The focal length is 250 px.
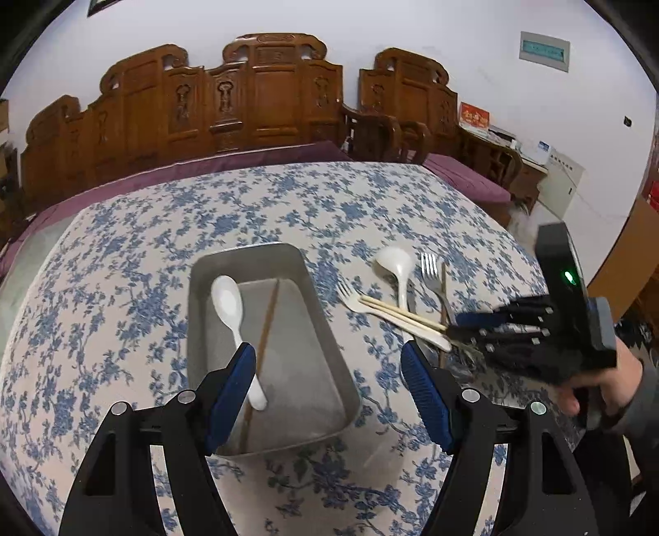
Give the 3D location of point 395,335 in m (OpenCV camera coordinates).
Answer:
(0.073, 0.060, 0.270)

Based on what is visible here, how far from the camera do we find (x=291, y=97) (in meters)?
1.013

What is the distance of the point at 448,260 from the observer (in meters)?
0.378

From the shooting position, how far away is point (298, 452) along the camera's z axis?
0.573 ft

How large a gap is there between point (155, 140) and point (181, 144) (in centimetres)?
15.5

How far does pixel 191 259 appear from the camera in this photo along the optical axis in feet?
1.083

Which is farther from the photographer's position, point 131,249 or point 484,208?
point 484,208

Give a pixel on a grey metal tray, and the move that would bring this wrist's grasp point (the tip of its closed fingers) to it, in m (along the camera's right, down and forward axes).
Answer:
(247,255), offset (-0.094, -0.063, 0.149)

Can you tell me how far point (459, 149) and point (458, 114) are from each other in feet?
0.882

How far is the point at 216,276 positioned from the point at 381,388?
0.218 meters

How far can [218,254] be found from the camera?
26.4cm

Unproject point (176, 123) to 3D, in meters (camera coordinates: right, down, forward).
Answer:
(-0.741, -0.767, 0.891)

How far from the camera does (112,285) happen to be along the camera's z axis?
0.275 meters

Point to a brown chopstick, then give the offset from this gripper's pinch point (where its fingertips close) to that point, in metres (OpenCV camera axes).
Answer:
(267,321), offset (-0.066, 0.010, 0.135)

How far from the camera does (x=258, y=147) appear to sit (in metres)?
1.096

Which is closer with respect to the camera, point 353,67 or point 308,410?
point 308,410

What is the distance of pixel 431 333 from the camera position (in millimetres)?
263

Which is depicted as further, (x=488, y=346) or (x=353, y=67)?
(x=353, y=67)

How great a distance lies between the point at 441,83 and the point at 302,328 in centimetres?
171.1

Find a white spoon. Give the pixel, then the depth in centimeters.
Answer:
[230,301], 26.1 centimeters
